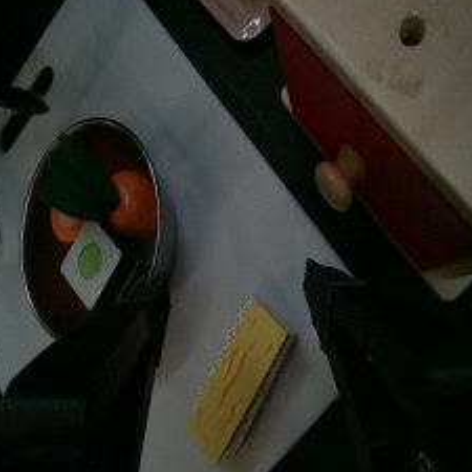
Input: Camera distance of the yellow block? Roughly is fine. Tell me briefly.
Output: 8 in.
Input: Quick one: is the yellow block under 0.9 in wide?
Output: nope
